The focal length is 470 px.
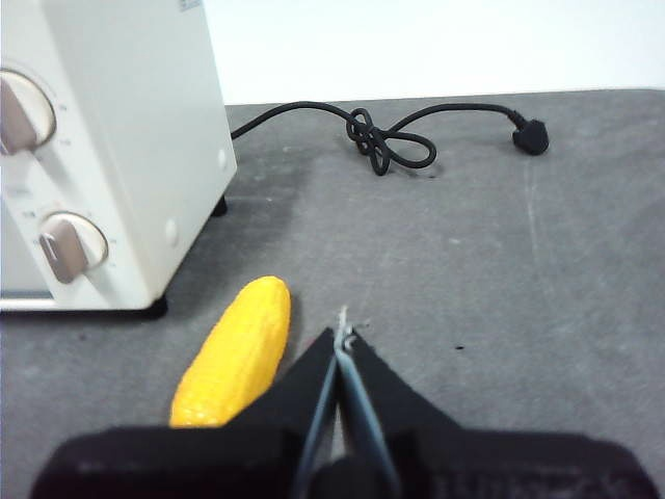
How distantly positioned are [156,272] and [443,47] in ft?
1.812

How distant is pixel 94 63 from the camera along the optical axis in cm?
23.2

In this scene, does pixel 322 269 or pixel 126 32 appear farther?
pixel 322 269

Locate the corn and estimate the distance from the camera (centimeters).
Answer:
(236, 355), 24.2 centimeters

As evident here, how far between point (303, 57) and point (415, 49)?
163 millimetres

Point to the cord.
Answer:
(390, 135)

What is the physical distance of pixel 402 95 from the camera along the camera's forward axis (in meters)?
0.719

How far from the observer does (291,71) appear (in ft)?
2.332

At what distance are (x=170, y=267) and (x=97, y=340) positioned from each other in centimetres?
6.8

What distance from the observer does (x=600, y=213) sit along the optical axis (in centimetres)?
40.3

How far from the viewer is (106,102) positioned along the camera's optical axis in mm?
242

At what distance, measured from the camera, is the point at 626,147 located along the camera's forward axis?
0.513m

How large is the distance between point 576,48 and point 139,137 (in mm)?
625

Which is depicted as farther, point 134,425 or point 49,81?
point 134,425

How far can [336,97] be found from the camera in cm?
72.8

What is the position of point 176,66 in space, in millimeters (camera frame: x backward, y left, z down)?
(-319, 111, -123)

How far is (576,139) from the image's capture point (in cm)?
53.8

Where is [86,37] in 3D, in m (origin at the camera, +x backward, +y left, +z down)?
(-0.226, 0.122, -0.101)

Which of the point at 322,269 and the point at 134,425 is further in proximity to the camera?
the point at 322,269
